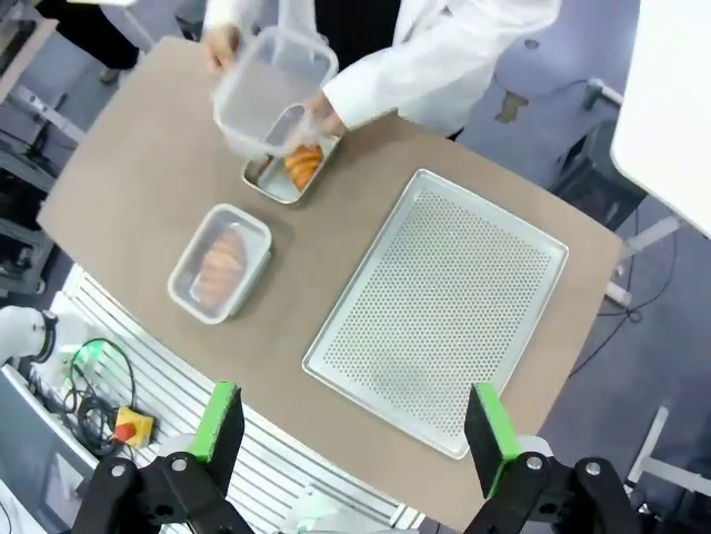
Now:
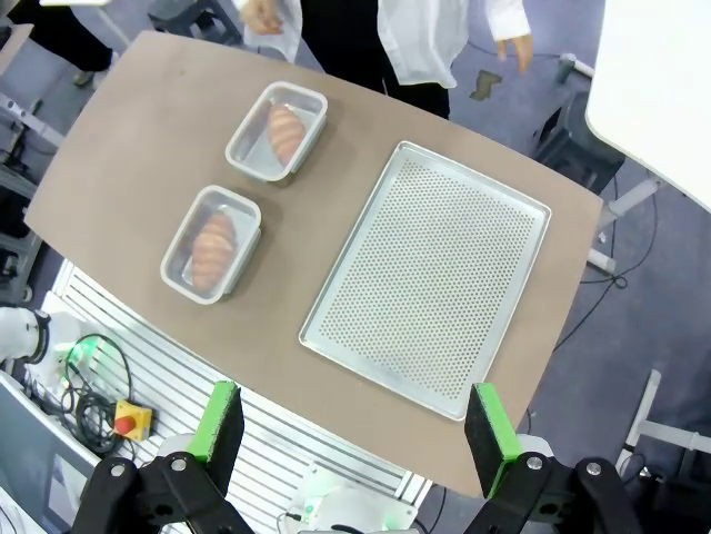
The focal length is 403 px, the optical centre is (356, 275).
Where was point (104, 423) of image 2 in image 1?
[106, 426]
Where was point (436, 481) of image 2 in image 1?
[428, 515]
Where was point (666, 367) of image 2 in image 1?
[674, 405]
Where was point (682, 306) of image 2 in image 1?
[695, 343]
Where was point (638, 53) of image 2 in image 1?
[667, 87]
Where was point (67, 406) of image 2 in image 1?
[69, 406]
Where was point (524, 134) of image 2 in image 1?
[548, 158]
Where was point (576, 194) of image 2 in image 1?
[594, 232]
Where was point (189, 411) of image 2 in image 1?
[190, 423]
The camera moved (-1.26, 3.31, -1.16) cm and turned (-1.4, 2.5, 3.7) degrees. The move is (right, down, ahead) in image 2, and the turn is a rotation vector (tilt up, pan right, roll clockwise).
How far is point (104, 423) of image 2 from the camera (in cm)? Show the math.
Same point in image 1: (106, 426)
Lens distortion: too large to triangulate
Estimated depth ≈ 78.9 cm
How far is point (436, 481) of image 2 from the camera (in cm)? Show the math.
Same point in image 1: (428, 515)
Lens distortion: too large to triangulate
Estimated depth ≈ 61.3 cm
